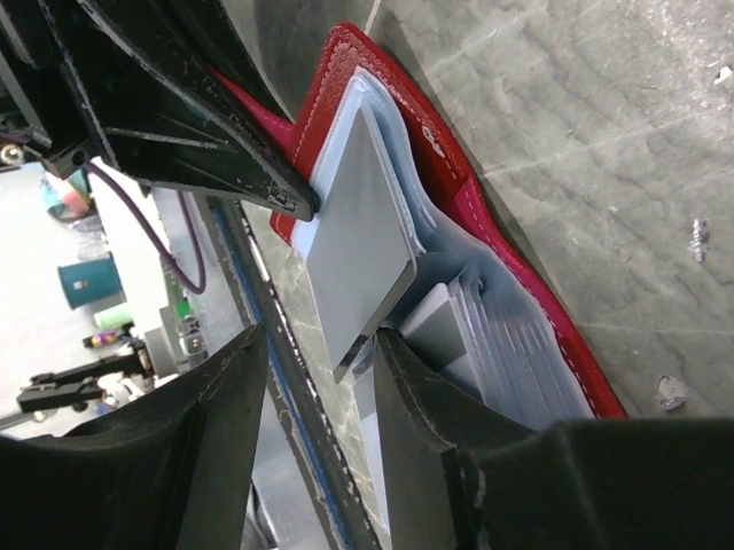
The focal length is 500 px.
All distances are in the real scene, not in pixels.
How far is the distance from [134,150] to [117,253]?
2747mm

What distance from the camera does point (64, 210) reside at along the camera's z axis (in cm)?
282.8

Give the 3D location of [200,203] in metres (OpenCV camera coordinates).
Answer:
(-0.152, -0.065, 0.444)

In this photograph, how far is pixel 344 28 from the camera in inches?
5.30

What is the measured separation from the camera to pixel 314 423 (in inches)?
12.80

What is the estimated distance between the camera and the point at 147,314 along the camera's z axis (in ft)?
8.309

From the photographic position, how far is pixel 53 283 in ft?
8.543

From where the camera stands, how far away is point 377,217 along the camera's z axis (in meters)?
0.134

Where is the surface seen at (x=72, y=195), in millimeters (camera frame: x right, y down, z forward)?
(-1700, -459, 2763)

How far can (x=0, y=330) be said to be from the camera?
2.439 metres

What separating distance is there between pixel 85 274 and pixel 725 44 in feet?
9.397

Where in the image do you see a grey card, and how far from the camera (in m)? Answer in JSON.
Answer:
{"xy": [360, 229], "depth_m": 0.147}

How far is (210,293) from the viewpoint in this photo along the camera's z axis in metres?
0.572

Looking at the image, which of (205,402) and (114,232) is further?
(114,232)

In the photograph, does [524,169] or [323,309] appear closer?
[524,169]

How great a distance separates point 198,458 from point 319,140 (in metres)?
0.110

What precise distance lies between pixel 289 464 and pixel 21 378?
8.613ft

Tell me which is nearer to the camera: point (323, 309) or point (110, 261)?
point (323, 309)
